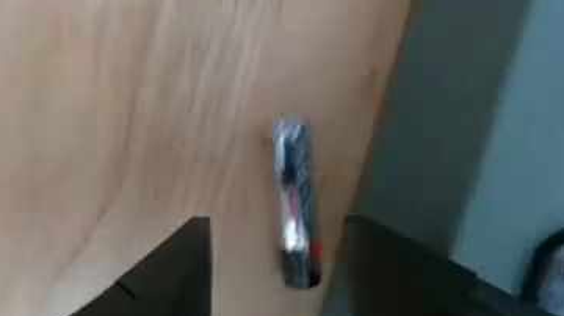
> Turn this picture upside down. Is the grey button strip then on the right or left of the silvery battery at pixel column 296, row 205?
left
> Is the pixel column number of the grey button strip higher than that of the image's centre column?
yes
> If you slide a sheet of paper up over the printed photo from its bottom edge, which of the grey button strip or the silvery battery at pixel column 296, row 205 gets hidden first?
the silvery battery
